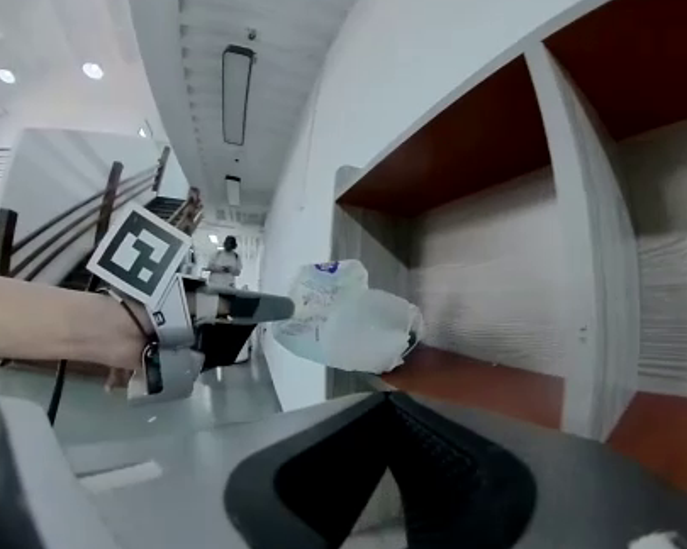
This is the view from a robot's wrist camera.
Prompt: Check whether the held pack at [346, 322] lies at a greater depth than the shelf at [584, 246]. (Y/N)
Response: Y

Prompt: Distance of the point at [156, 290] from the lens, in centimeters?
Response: 18.9 cm

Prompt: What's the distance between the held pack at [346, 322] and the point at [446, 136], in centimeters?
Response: 19.7 cm

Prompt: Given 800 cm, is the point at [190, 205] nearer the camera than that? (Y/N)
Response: Y

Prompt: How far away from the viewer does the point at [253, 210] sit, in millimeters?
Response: 4584 mm

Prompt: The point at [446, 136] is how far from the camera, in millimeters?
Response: 182 mm

